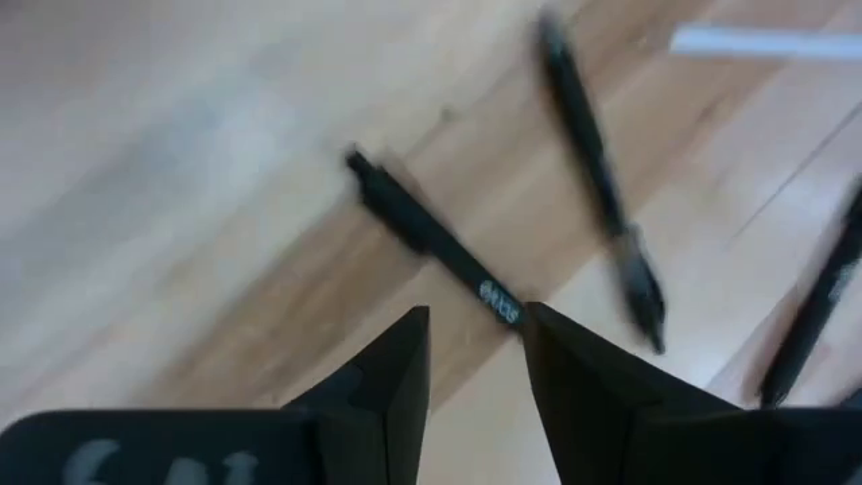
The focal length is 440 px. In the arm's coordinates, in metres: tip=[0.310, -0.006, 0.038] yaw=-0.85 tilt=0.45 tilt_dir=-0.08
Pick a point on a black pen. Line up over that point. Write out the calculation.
Black pen: pixel (439, 243)
Going straight down, the gripper lands at: (419, 295)
Offset right in the picture ~ 0.006 m
Offset up in the picture ~ 0.019 m
Picture right, in the arm's axes = (cos(yaw), sin(yaw)) = (cos(-0.85), sin(-0.85)) = (0.660, -0.751)
Picture up, in the arm's axes = (-sin(yaw), cos(yaw)) = (0.751, 0.660)
Move = offset right * picture right + offset up * picture up = 0.006 * (0.660, -0.751) + 0.019 * (0.751, 0.660) = (0.018, 0.008) m
Target = tip + move = (0.310, -0.006) + (0.018, 0.008) = (0.328, 0.002) m
Distance to move = sqrt(0.018**2 + 0.008**2) = 0.01970 m
Lined up to begin with (within 0.02 m)? 0.01970 < 0.02, so yes
